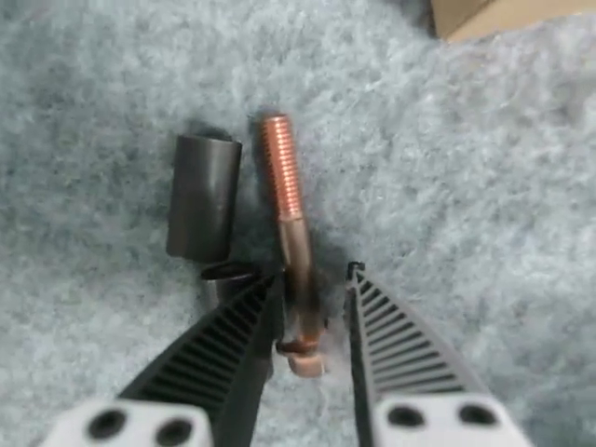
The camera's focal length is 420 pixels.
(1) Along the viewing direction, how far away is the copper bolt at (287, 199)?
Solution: 0.119 metres
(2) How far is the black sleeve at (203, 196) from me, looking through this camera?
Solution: 0.114 metres
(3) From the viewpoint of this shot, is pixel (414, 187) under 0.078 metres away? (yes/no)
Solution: no
